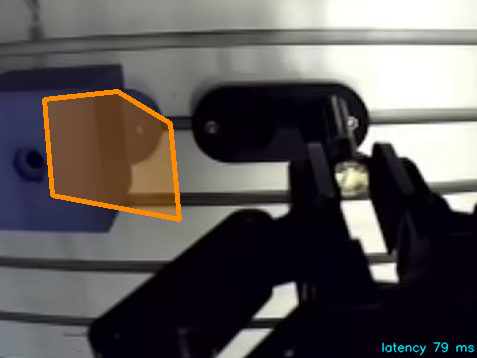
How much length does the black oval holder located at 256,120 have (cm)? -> approx. 10.4 centimeters
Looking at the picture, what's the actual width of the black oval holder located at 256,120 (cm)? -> approx. 4.5 centimeters
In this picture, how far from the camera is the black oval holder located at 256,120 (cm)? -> approx. 29.8 centimeters
